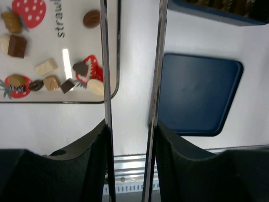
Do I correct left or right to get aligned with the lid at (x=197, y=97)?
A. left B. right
B
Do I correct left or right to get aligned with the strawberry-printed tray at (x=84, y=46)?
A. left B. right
A
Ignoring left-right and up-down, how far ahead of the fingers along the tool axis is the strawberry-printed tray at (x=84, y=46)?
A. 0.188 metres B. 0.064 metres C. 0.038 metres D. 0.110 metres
A
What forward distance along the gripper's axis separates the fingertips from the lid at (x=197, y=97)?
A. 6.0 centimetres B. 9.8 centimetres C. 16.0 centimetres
C
